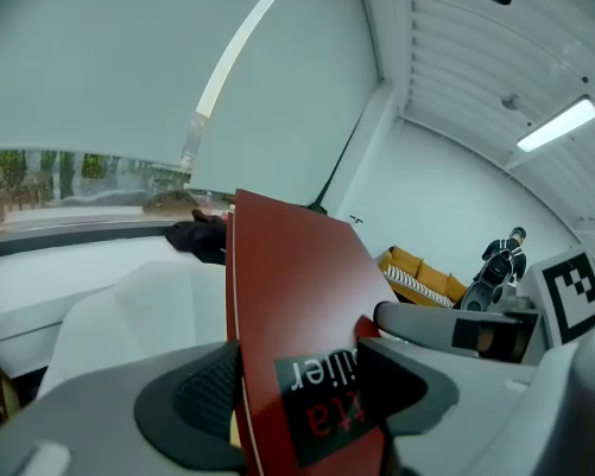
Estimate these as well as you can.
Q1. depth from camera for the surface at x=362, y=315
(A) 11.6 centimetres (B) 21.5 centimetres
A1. A

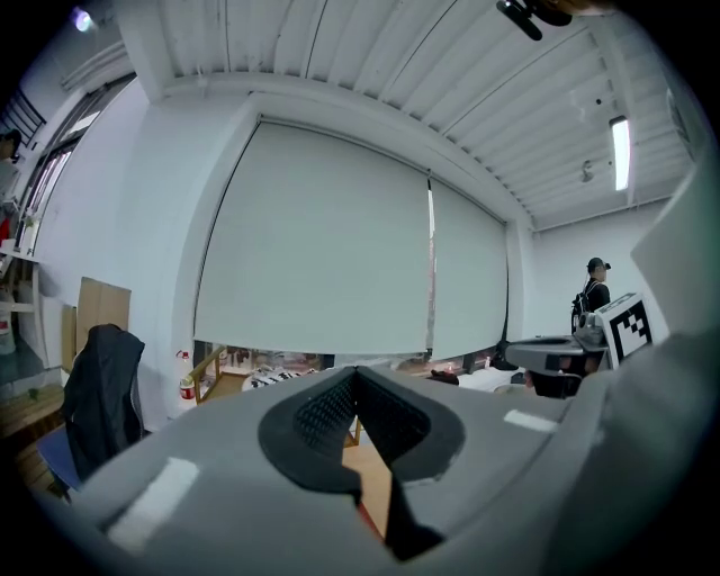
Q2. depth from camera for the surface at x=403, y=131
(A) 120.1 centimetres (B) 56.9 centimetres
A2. A

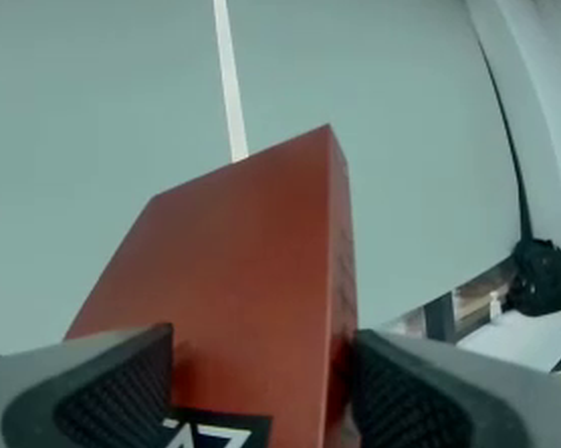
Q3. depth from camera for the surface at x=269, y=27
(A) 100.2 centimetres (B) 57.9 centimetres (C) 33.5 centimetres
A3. A

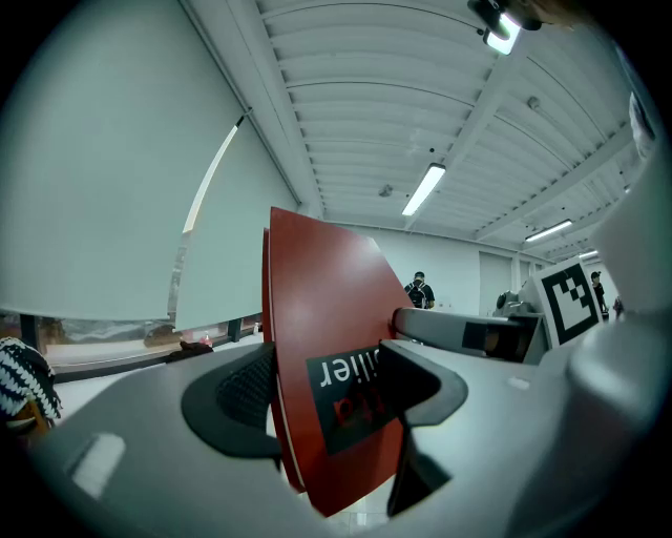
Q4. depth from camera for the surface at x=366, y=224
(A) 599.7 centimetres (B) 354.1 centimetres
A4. B

